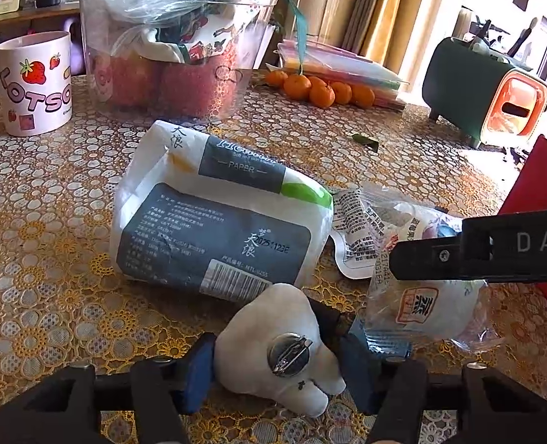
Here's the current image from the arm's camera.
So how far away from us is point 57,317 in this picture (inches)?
6.6

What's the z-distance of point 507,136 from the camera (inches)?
20.3

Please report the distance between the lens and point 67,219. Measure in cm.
22.8

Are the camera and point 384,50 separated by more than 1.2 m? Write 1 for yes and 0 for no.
1

